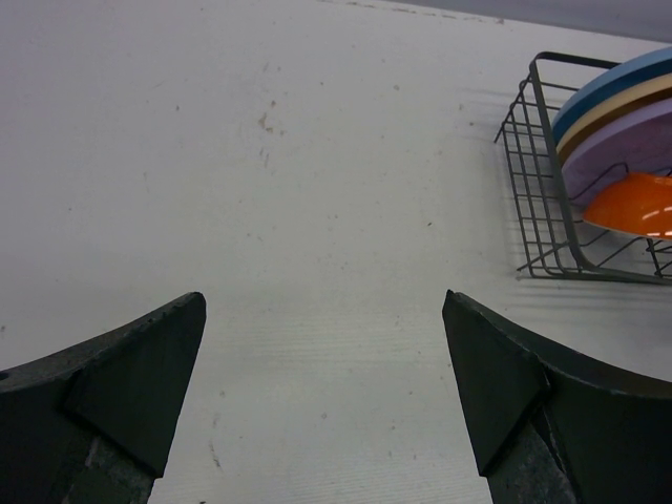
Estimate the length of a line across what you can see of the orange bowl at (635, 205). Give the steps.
Actual span ≈ 6.4 cm
Opposite edges: (626, 233), (636, 173)
Apparent span = √((636 - 626)² + (233 - 173)²) = 61 px
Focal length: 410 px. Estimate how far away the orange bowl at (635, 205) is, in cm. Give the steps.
Depth = focal length × actual span / apparent span = 410 × 6.4 / 61 = 43.0 cm
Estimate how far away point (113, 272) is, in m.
0.376
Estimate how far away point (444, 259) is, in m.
0.446
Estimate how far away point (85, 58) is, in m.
0.454
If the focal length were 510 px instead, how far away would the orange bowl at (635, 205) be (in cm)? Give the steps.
Depth = focal length × actual span / apparent span = 510 × 6.4 / 61 = 53.5 cm
